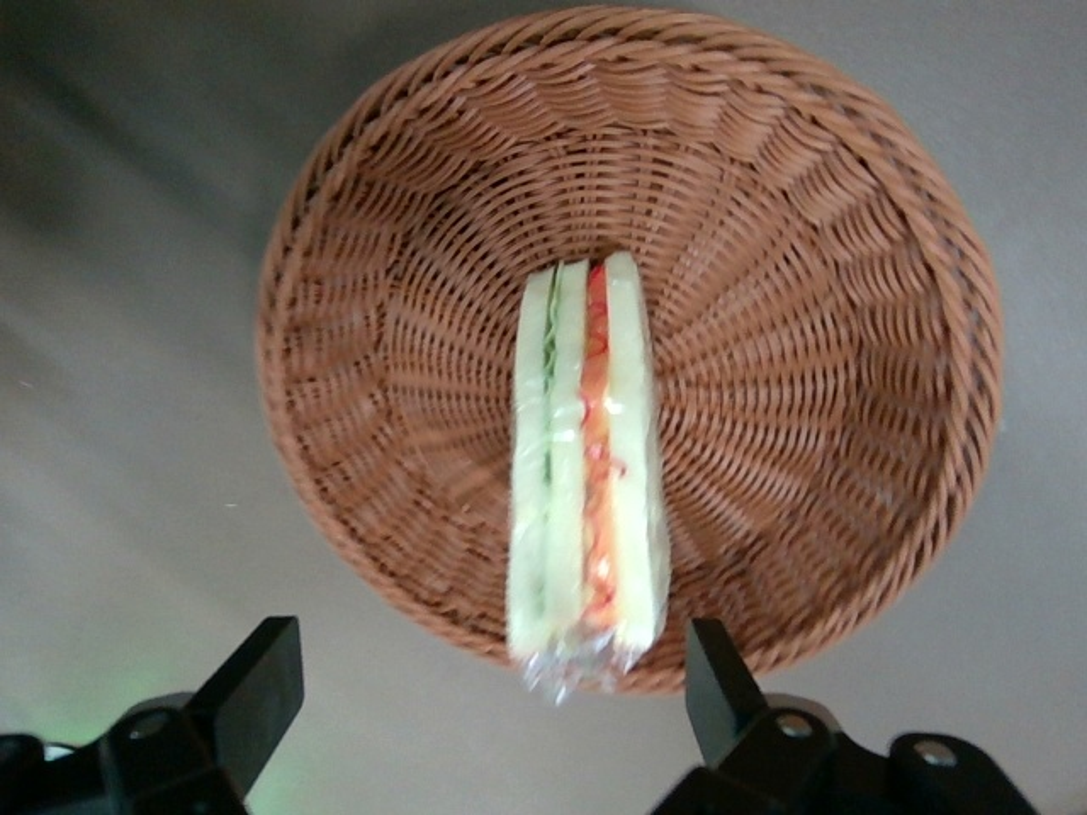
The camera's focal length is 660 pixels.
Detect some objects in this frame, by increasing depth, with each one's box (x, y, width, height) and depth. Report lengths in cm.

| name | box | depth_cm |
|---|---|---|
| wrapped sandwich | [506, 253, 163, 447] | 22.4 |
| brown wicker basket | [258, 7, 744, 686] | 26.9 |

